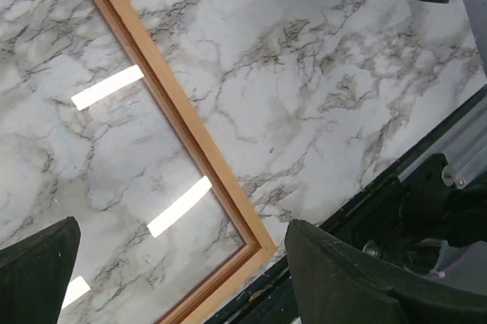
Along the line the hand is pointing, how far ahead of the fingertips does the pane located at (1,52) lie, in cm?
17.0 centimetres
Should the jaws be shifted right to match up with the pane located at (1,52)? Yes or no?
no
